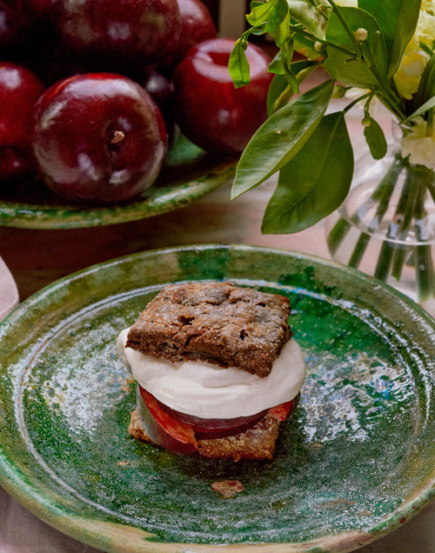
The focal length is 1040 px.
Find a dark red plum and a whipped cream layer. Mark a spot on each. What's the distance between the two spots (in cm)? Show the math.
Dark red plum: pixel (99, 137), depth ≈ 51.1 cm
Whipped cream layer: pixel (217, 383), depth ≈ 40.1 cm
Gap across the image ≈ 12.4 cm
Depth gap = 51.1 - 40.1 = 11.0 cm
Straight-line distance = sqrt(gap across the image^2 + depth gap^2) = sqrt(12.4^2 + 11.0^2) = 16.6 cm
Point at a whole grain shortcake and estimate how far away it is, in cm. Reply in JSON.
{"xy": [214, 369], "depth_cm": 40.3}
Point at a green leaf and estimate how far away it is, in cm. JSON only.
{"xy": [280, 137], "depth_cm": 42.0}
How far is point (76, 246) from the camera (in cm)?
57.8
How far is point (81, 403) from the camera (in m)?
0.428
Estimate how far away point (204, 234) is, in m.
0.587
